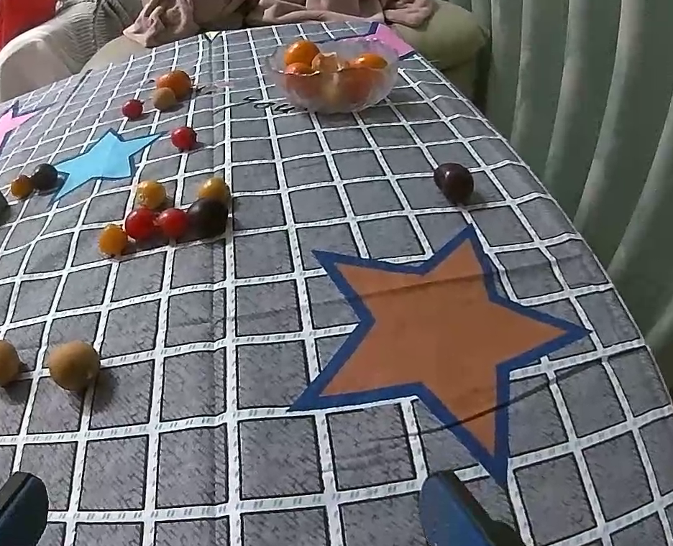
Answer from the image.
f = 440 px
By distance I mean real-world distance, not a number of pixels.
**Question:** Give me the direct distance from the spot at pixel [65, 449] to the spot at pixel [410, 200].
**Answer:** 26.0 cm.

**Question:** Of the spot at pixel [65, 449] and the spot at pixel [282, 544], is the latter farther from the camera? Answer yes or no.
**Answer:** No.

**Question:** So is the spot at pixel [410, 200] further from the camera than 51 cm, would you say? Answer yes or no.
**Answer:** No.

